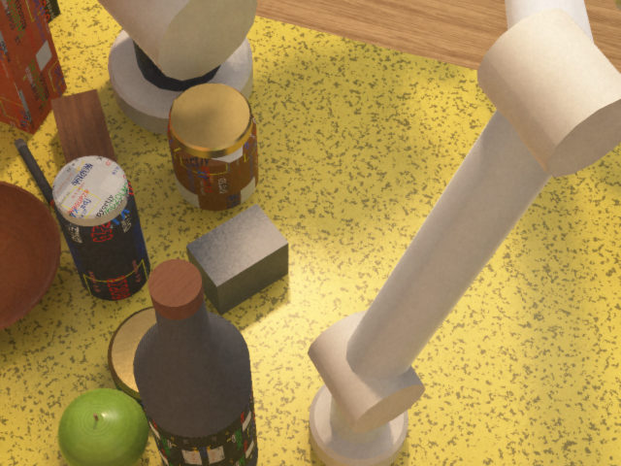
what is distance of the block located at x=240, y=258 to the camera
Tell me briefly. Maybe 89.2 centimeters.
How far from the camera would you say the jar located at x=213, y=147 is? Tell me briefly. About 89.4 centimeters from the camera.
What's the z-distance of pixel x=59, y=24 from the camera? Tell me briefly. 108.3 centimeters or so.
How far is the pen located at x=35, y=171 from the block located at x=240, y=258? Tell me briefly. Close to 22.7 centimeters.
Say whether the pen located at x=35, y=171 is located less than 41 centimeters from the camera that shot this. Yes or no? no
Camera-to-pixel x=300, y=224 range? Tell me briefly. Looks like 97.3 centimeters.
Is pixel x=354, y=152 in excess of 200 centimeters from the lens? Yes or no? no
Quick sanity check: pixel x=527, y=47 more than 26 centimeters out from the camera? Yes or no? yes
